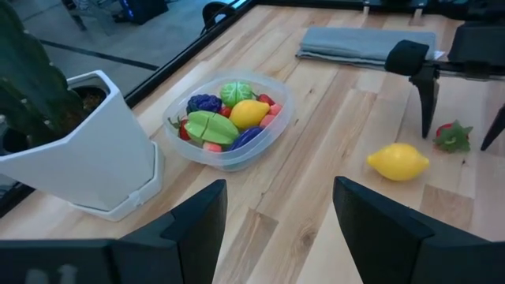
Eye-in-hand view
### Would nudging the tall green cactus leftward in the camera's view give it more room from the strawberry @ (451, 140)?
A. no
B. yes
B

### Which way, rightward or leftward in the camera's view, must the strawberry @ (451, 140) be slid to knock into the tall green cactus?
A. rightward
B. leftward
B

